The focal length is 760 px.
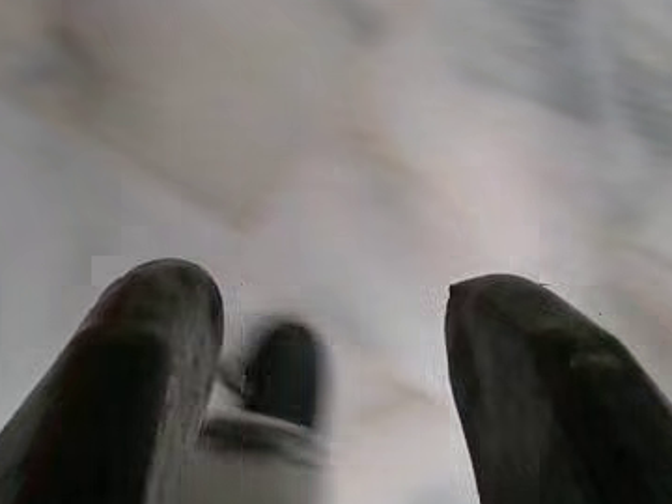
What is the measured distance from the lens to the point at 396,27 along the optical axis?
64.0 cm

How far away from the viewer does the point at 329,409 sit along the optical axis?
0.637 metres

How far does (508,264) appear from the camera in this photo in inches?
25.47

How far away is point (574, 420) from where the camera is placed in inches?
2.61

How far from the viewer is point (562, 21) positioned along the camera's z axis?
65.6 centimetres

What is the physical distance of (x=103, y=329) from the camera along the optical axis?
0.075 m
